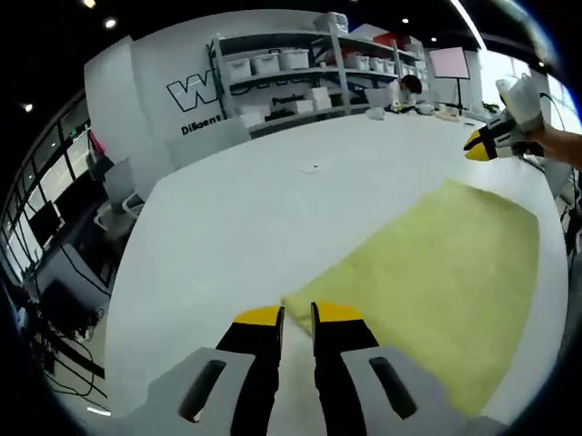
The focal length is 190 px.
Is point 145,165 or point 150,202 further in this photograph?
point 145,165

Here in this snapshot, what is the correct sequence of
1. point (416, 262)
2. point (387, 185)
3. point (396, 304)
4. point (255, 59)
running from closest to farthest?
point (396, 304) < point (416, 262) < point (387, 185) < point (255, 59)

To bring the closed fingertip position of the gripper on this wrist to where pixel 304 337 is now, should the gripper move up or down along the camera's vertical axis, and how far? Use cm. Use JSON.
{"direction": "down", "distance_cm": 4.9}

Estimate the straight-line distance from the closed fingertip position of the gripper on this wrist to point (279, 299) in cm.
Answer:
5.9

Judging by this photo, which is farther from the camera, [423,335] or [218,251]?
[218,251]

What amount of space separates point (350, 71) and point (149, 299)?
295.9cm

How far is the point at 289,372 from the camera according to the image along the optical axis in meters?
0.11

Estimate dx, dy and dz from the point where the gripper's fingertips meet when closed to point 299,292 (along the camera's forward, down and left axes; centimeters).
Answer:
(5.3, 2.1, -0.7)

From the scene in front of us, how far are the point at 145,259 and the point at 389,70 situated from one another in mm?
3920

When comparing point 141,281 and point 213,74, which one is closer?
point 141,281

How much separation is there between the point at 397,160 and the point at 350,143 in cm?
18.8

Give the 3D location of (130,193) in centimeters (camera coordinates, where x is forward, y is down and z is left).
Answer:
(129.2, -23.0, 152.9)

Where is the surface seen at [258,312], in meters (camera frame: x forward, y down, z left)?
(0.094, 0.051, 0.020)

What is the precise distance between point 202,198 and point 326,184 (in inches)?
11.17

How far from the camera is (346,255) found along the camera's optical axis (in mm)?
203

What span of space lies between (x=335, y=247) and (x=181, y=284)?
7.88 inches

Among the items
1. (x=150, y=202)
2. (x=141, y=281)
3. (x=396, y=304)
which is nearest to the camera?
(x=396, y=304)

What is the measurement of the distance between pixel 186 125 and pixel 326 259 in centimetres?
253.7

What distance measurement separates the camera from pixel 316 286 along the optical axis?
17.9 cm

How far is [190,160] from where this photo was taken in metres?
0.84

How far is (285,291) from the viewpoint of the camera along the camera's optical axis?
18.2 centimetres

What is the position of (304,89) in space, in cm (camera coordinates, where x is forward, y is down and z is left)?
(249.4, -197.7, -13.9)

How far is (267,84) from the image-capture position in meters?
2.22

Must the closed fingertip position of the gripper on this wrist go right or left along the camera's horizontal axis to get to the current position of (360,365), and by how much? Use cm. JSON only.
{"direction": "right", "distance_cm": 2.6}

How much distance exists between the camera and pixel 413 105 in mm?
1031

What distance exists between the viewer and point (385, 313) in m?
0.14

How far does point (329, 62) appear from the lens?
6.691 ft
